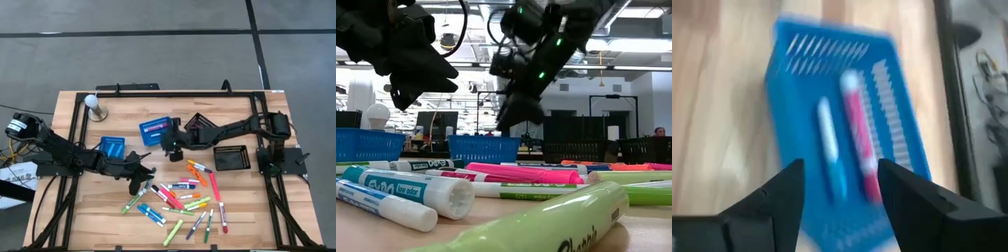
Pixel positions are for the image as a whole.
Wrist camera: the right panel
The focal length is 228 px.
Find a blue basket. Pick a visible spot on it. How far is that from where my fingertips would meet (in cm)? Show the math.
Where the fingertips would meet: pixel (842, 166), depth ≈ 10.9 cm
Blue basket: pixel (840, 122), depth ≈ 21.6 cm
Forward = object depth - fingertip depth = 21.6 - 10.9 = 10.7 cm
Right of the fingertips ≈ 0.9 cm
Down from the fingertips ≈ -2.3 cm
Total distance = √(forward² + right² + down²) = √(10.7² + 0.9² + (-2.3)²) = 11.0 cm
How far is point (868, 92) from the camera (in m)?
0.224
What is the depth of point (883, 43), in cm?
21.0
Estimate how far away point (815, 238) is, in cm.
13.9
